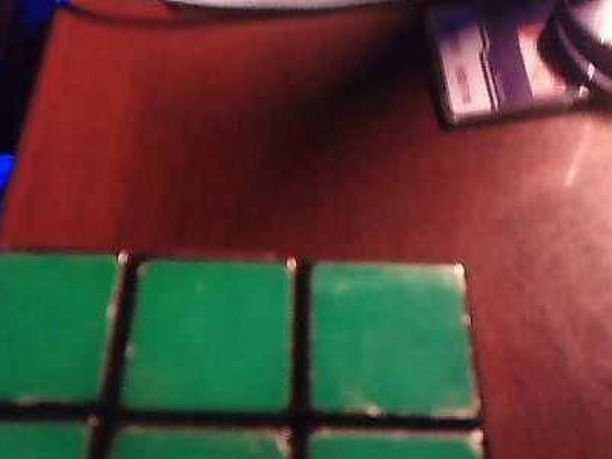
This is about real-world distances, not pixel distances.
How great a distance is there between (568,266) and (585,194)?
0.101 ft

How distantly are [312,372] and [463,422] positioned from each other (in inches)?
0.63

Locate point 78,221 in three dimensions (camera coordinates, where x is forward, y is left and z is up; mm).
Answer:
(285, 93, 3)

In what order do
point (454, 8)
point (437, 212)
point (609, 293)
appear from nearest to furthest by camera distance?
point (609, 293), point (437, 212), point (454, 8)

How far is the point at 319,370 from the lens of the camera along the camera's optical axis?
0.07 meters

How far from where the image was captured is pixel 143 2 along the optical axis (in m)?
0.35

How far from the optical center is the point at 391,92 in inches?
11.61

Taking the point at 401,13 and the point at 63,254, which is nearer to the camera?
the point at 63,254

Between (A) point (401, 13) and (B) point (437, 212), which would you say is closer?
(B) point (437, 212)

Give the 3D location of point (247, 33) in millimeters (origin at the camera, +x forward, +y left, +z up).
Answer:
(329, 27, 92)

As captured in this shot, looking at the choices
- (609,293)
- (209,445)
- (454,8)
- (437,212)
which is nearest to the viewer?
(209,445)

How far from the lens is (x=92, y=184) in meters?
0.29

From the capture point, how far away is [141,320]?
0.07 meters

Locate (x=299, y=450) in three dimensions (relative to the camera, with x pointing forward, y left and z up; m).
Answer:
(0.068, 0.001, -0.022)

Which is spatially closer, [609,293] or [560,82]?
[609,293]

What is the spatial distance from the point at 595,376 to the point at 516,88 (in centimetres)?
12.0

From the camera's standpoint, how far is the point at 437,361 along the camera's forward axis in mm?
74

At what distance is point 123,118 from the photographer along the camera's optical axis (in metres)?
0.31

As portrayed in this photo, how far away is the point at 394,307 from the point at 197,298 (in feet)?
0.07

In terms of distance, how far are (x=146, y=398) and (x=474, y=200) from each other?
0.681 ft

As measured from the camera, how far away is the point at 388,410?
70 millimetres

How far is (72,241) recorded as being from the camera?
0.28 metres

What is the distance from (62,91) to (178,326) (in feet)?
0.93
